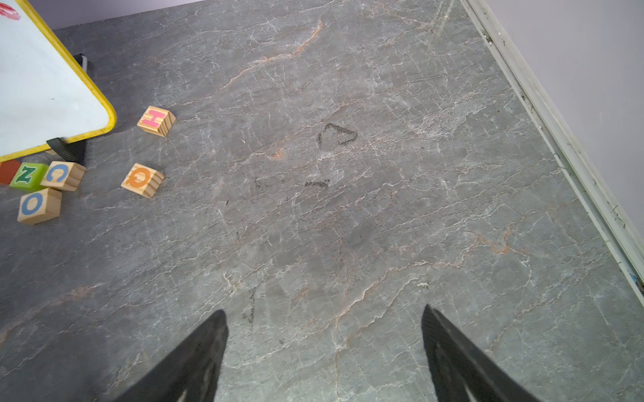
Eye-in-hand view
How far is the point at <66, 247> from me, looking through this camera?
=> Roughly 24.6 centimetres from the viewpoint.
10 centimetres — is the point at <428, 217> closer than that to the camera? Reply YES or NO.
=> NO
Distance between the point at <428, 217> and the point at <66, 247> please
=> Just about 39.5 centimetres.
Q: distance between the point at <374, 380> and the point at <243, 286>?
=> About 14.3 centimetres apart.
